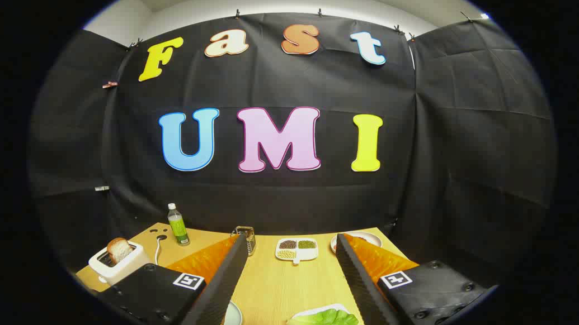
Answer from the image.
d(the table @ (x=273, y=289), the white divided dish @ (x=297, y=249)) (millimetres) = 219
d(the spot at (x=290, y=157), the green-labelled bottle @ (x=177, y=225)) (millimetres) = 591
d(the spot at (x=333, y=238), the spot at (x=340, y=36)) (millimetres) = 1174
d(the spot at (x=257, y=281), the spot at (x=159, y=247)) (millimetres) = 455
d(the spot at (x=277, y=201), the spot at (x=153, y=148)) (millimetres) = 729
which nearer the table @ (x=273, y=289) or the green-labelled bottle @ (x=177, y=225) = table
